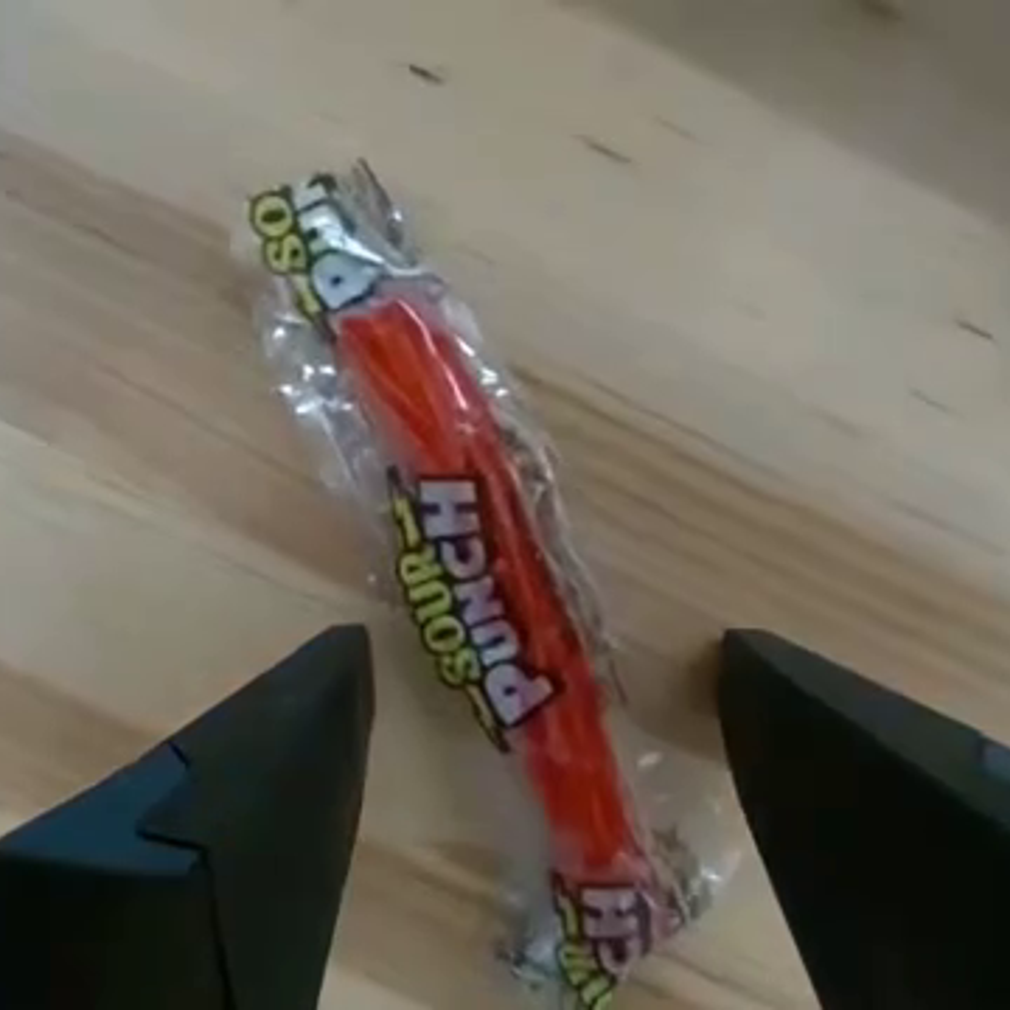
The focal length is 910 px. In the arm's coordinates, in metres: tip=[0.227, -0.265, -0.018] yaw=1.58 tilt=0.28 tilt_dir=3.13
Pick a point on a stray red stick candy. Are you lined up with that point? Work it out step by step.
Stray red stick candy: pixel (483, 607)
Where the gripper would land: (561, 659)
Offset right in the picture ≈ -0.010 m
Offset up in the picture ≈ 0.009 m
Picture right, in the arm's axes = (cos(yaw), sin(yaw)) = (cos(1.58), sin(1.58)) = (-0.009, 1.000)
Picture up, in the arm's axes = (-sin(yaw), cos(yaw)) = (-1.000, -0.009)
Move = offset right · picture right + offset up · picture up = -0.010 · (-0.009, 1.000) + 0.009 · (-1.000, -0.009) = (-0.009, -0.010) m
Goal = tip + move = (0.227, -0.265) + (-0.009, -0.010) = (0.218, -0.275) m
Length of the move = √((-0.009)² + (-0.010)²) = 0.013 m
Lined up (within 0.02 m)? 0.013 < 0.02, so yes
